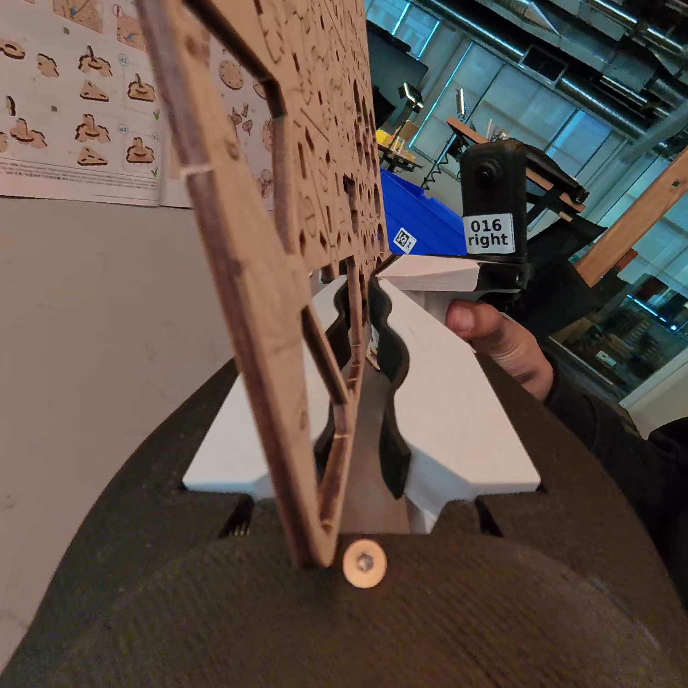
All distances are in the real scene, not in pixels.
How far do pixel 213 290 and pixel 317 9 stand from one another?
0.231 m

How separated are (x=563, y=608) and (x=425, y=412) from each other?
38mm

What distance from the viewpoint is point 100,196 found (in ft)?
0.992

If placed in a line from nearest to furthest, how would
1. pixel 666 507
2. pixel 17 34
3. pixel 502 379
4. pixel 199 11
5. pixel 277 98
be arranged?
pixel 199 11, pixel 277 98, pixel 502 379, pixel 17 34, pixel 666 507

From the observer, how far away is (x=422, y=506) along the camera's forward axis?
78 millimetres

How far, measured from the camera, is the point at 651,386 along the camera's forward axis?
3354mm

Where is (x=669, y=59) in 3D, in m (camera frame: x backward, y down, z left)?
(-3.153, -2.821, -3.235)

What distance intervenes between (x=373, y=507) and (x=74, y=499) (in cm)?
14.1

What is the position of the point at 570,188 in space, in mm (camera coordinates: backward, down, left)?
(-1450, -675, -983)

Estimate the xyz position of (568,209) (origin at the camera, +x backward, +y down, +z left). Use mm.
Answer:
(-1540, -616, -1031)

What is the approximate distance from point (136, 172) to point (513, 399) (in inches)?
14.12

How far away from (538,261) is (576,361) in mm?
2537

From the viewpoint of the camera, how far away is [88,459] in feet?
0.537

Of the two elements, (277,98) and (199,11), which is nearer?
(199,11)

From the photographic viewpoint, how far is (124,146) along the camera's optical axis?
0.302 m

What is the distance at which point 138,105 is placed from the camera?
0.975ft

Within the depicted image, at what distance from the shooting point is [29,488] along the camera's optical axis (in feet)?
0.483

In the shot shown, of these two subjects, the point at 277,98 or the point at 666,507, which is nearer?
the point at 277,98

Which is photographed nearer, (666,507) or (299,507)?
(299,507)

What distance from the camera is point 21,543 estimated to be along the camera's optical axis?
136 mm

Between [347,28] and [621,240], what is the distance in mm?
3038

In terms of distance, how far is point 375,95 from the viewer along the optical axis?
212.9cm

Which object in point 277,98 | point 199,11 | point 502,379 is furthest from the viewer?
point 502,379
